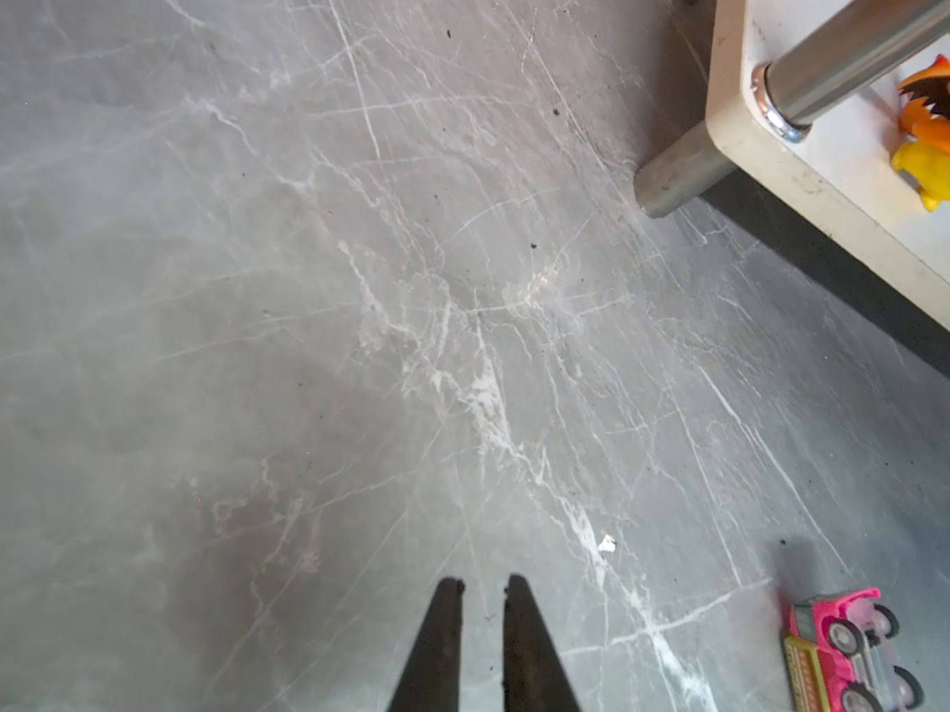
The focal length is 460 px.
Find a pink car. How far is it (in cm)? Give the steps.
Location: (866, 689)
Opposite edges: (811, 684), (894, 653)
Span in pixels = √((894 - 811)² + (684 - 653)²) = 89 px
Actual span ≈ 3.2 cm
Distance = focal length · actual span / span in pixels = 460 · 3.2 / 89 = 16.5 cm
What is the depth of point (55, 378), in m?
0.116
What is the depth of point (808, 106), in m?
0.162
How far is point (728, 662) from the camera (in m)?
0.184
